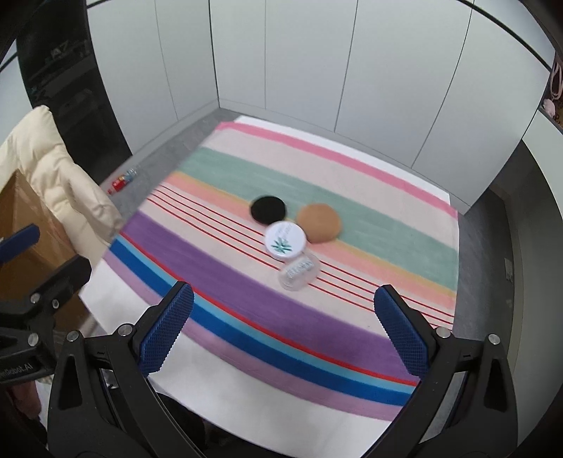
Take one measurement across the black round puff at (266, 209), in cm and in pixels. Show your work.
True size ≈ 5.4 cm
Edges: (251, 215), (284, 203)
Apparent size = sqrt((284 - 251)^2 + (215 - 203)^2) = 35 px
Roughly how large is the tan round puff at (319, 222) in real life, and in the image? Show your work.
True size ≈ 6.6 cm
Edges: (307, 204), (331, 240)
Apparent size = sqrt((331 - 307)^2 + (240 - 204)^2) = 43 px
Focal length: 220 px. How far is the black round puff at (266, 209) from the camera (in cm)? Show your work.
Depth = focal length * true size / apparent size = 220 * 5.4 / 35 = 33.9 cm
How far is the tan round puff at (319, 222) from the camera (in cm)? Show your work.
Depth = focal length * true size / apparent size = 220 * 6.6 / 43 = 33.8 cm
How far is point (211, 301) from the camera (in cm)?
25.7
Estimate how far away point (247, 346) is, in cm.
22.9
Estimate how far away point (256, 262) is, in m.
0.292
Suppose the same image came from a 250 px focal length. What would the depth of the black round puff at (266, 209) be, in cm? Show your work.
Depth = focal length * true size / apparent size = 250 * 5.4 / 35 = 38.6 cm
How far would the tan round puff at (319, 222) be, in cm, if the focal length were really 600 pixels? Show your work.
Depth = focal length * true size / apparent size = 600 * 6.6 / 43 = 92.1 cm
